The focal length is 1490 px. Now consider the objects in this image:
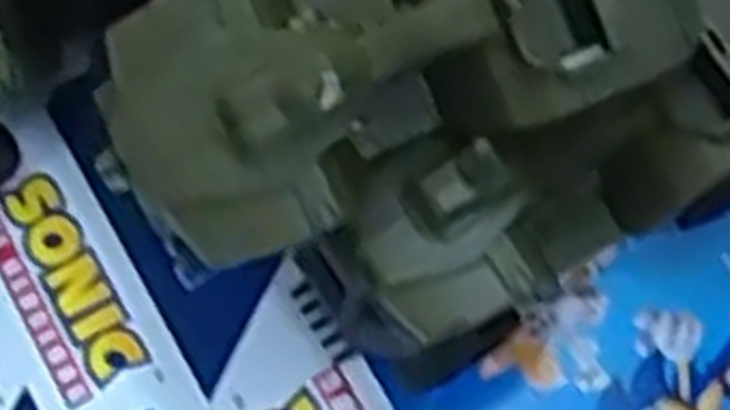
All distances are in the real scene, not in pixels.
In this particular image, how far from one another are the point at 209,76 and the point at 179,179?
0.030 metres

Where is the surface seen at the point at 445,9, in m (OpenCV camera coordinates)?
(0.024, -0.057, 0.435)

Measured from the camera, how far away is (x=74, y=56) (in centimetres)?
55.1

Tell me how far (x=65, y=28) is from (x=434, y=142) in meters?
0.155

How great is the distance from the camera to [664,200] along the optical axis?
49.5cm

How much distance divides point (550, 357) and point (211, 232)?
0.157 meters

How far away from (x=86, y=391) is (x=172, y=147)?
13.9 cm

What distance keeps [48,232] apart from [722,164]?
0.238 meters

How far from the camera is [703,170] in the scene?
0.484 m

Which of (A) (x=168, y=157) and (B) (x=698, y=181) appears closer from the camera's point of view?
(A) (x=168, y=157)

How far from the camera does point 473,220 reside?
467mm

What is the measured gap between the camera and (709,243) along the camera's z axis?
536 millimetres

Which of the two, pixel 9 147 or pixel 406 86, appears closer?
pixel 406 86

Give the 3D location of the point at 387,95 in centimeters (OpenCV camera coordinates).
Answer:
(0.7, -3.4, 46.2)

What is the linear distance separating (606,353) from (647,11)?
5.34 inches

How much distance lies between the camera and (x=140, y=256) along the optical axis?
532mm

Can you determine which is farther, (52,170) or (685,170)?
(52,170)

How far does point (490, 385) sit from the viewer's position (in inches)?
20.58

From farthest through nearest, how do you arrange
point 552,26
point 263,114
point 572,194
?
point 572,194 → point 552,26 → point 263,114

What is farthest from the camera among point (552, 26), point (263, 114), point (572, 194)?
point (572, 194)

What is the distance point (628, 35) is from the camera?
444mm

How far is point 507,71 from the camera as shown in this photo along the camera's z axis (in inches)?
17.33

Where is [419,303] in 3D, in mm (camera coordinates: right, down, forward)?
(17, 31, 466)
